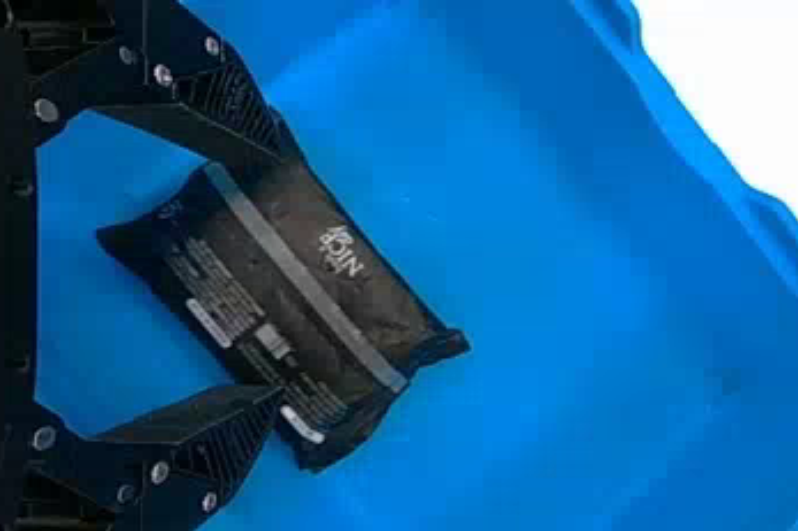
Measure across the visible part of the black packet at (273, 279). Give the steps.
True size ≈ 12.4 cm
Edge pixels: (187, 183), (388, 407)
Size in pixels = √((388 − 187)² + (407 − 183)²) = 301 px
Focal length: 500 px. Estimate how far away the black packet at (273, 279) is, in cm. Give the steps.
Depth = focal length × true size ÷ size in pixels = 500 × 12.4 ÷ 301 = 20.6 cm
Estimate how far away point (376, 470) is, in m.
0.229
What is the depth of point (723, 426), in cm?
25.4
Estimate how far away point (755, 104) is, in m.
0.281
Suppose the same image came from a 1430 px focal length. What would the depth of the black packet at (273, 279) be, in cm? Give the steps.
Depth = focal length × true size ÷ size in pixels = 1430 × 12.4 ÷ 301 = 58.9 cm
